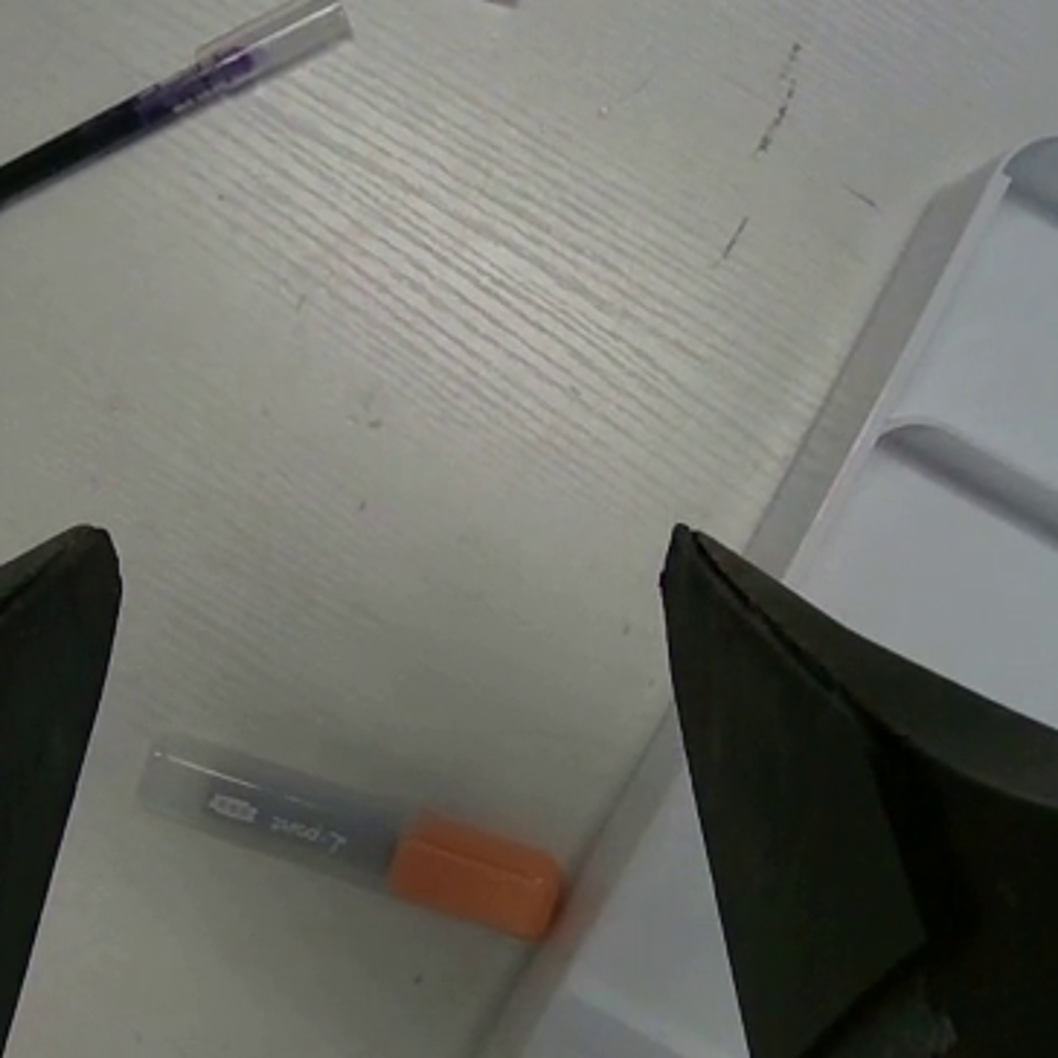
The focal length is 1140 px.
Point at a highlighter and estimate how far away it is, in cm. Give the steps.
Pixel: (451, 867)
Opposite edges: (146, 765), (556, 902)
Size in pixels = sqrt((556 - 146)^2 + (902 - 765)^2) = 432 px
Physical size: about 12.1 cm
Depth = focal length * physical size / size in pixels = 1140 * 12.1 / 432 = 31.9 cm
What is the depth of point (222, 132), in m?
0.328
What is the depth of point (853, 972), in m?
0.083
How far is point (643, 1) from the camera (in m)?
0.327
